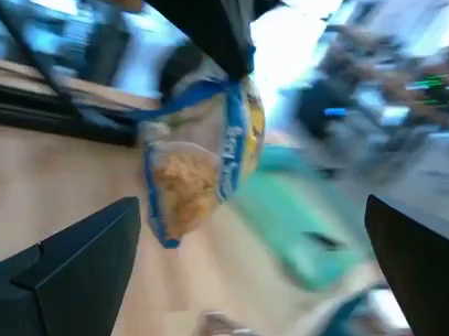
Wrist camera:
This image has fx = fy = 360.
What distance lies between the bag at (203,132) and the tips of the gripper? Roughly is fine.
Looks like 9 centimetres.
